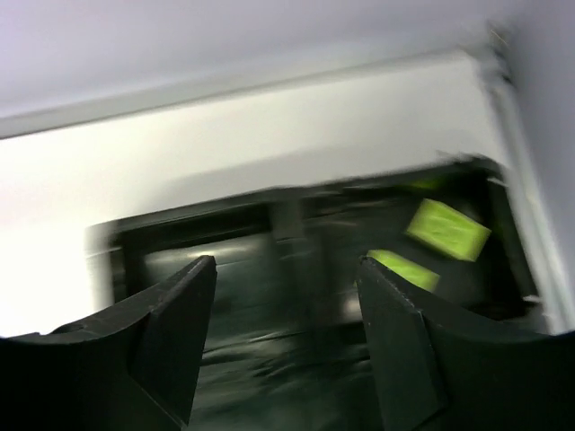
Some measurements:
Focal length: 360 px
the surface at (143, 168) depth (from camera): 14 in
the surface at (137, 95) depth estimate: 14 in
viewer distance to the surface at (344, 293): 12 in
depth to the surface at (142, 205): 13 in
